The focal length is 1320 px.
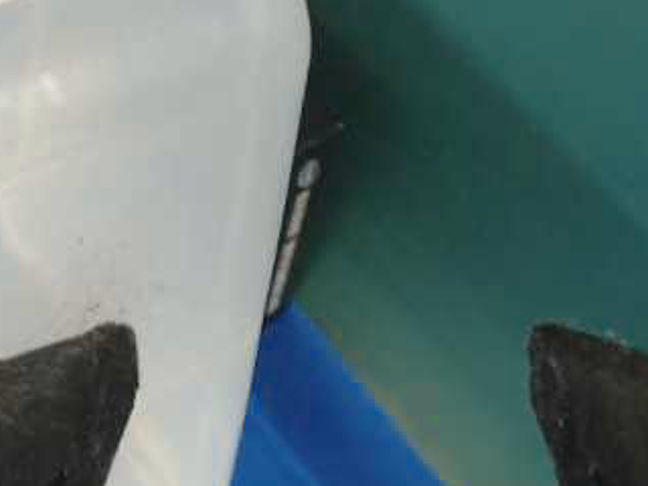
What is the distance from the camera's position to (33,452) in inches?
4.93

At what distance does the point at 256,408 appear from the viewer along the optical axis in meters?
0.388

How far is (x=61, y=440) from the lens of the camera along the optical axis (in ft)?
0.438

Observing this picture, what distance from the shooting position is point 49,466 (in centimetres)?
13.0
